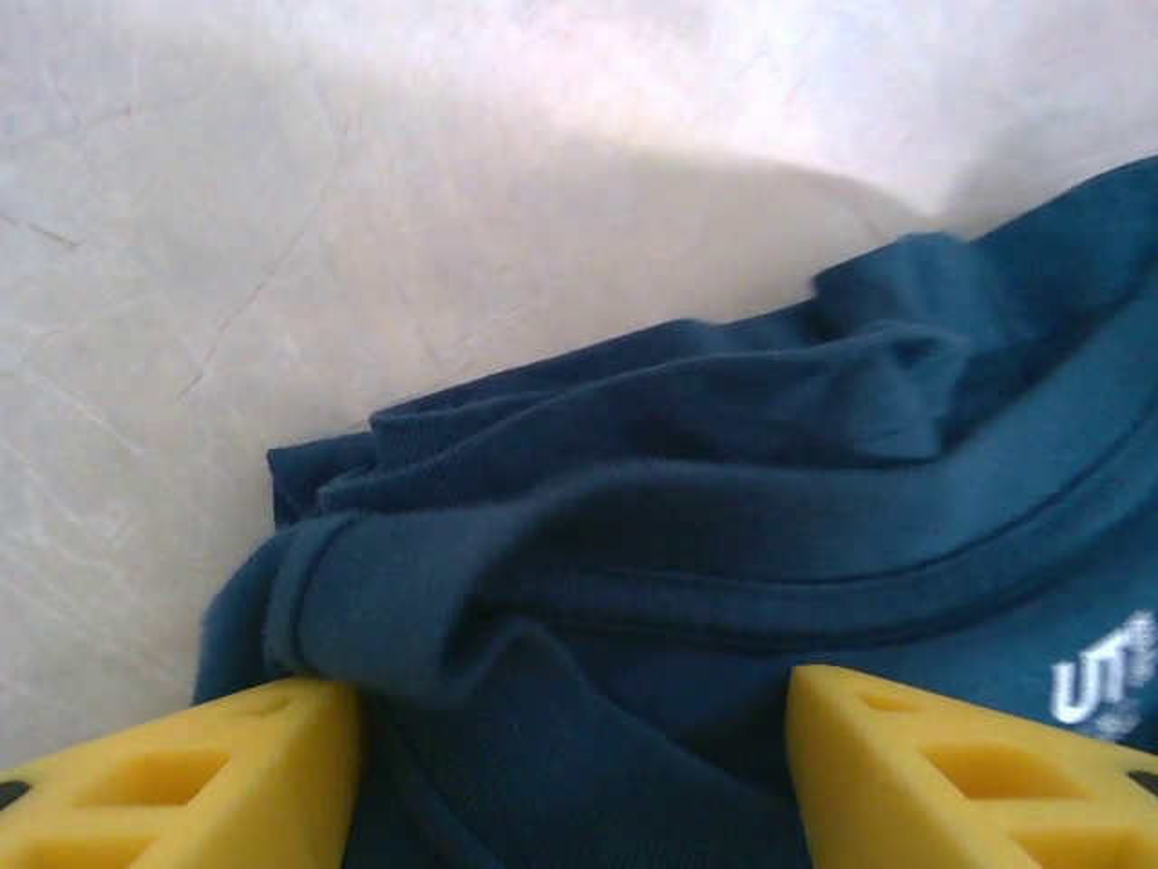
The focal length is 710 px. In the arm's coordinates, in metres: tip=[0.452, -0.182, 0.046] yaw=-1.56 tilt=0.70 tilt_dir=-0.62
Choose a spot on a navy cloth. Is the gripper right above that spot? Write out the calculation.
Navy cloth: pixel (572, 562)
Going straight down, the gripper lands at: (574, 705)
Gap right in the image ≈ -0.003 m
Gap up in the image ≈ 0.019 m
Image right, in the arm's axes = (cos(yaw), sin(yaw)) = (cos(-1.56), sin(-1.56)) = (0.011, -1.000)
Image up, in the arm's axes = (-sin(yaw), cos(yaw)) = (1.000, 0.011)
Move = gap right × image right + gap up × image up = -0.003 × (0.011, -1.000) + 0.019 × (1.000, 0.011) = (0.019, 0.003) m
Goal = tip + move = (0.452, -0.182) + (0.019, 0.003) = (0.471, -0.179) m
Length of the move = √(0.019² + 0.003²) = 0.019 m
Lined up (within 0.02 m)? 0.019 < 0.02, so yes
